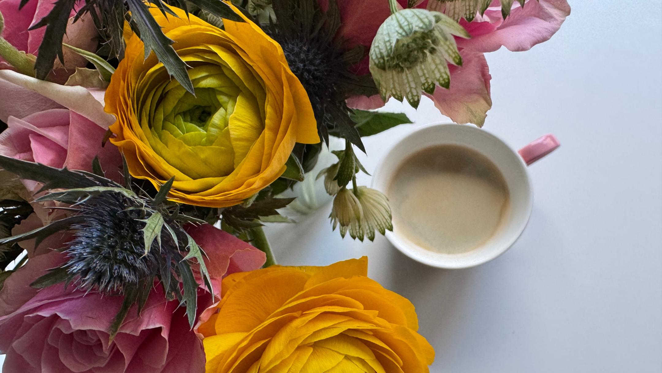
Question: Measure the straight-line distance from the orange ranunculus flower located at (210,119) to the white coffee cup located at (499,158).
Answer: 224 mm

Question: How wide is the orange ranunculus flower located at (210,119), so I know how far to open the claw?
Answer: Looks like 67 mm.

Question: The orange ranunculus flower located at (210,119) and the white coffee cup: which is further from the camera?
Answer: The white coffee cup is deeper.

